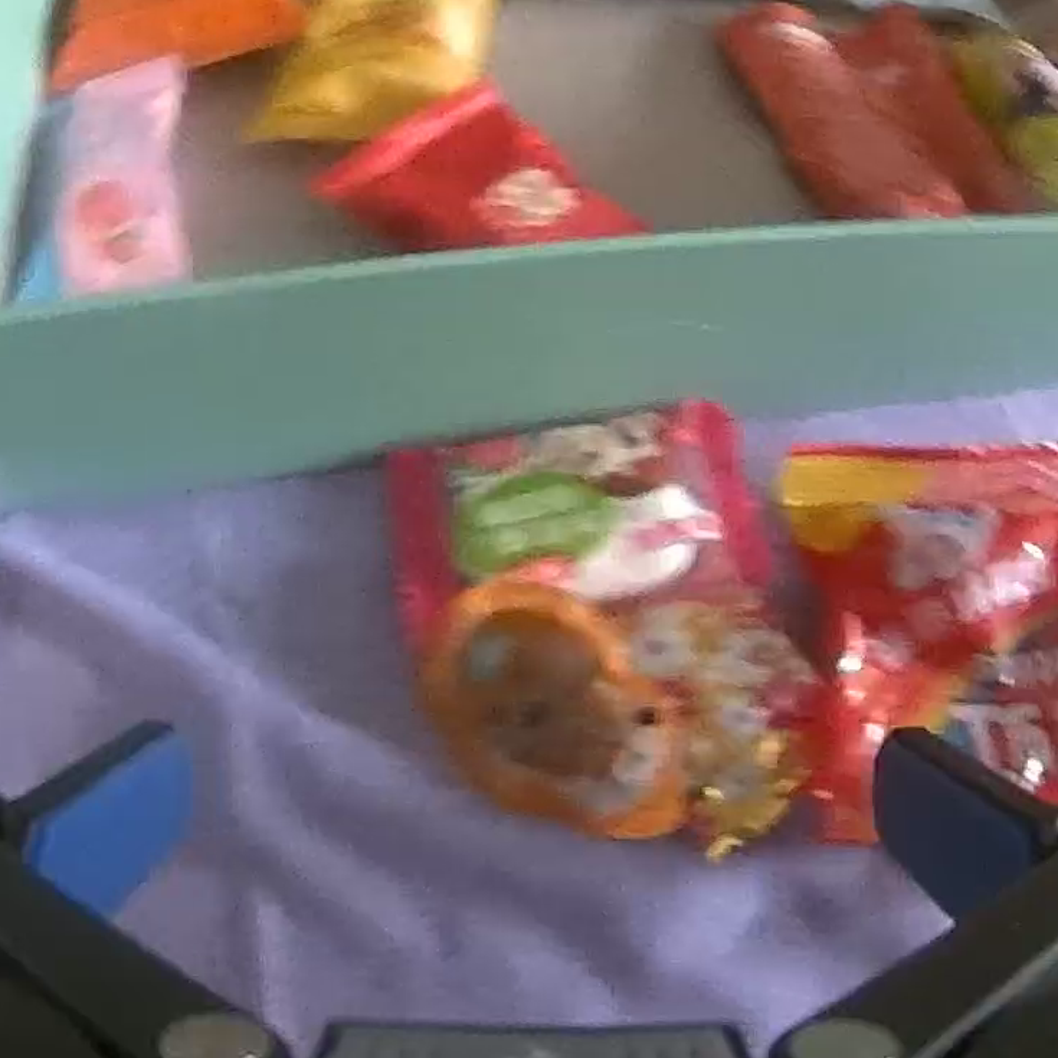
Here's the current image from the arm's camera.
### Ignore everything else; how wide is the orange round snack at x=552, y=723? I need it in mm.
46

### Determine the distance from the shallow teal tray at x=264, y=373 to the orange round snack at x=552, y=723. I need it in mm.
76

### Need depth of the shallow teal tray at x=264, y=373 from the camera. I need it in mm.
178

### Depth reading at the orange round snack at x=552, y=723? I need it in mm.
172

